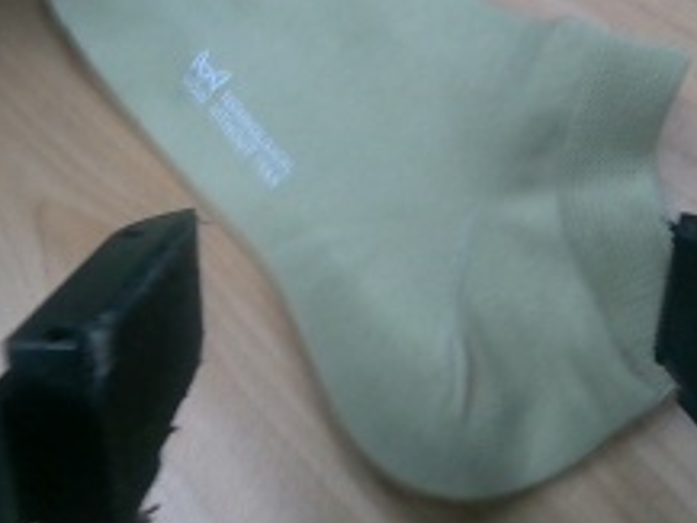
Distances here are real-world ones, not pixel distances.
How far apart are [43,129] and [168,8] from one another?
0.05 metres

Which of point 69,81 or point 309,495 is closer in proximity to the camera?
point 309,495

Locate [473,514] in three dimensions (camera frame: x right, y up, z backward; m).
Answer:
(0.023, -0.046, -0.128)

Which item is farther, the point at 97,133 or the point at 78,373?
the point at 97,133

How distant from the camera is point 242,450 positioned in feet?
0.46

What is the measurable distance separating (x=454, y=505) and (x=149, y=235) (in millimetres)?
76

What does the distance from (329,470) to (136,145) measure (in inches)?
3.75

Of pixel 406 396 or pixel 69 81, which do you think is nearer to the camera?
pixel 406 396

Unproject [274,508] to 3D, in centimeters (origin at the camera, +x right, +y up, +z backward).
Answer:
(-1.4, -4.7, -13.5)

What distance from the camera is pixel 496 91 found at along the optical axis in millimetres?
141

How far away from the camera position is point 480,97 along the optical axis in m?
0.14

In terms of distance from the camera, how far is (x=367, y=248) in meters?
0.14

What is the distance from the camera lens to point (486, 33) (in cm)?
14.7

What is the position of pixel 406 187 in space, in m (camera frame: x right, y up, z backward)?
(0.012, 0.016, -0.147)

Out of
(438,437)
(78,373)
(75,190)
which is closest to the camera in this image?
(78,373)

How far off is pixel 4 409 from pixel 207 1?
14.1cm

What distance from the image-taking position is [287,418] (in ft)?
0.47

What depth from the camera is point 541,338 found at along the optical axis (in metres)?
0.13

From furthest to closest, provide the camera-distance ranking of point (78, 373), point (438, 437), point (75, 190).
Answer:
point (75, 190) → point (438, 437) → point (78, 373)

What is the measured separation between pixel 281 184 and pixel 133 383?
86 millimetres

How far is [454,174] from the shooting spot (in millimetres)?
144

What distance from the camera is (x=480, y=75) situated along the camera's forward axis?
0.14m

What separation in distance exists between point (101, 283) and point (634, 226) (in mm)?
95
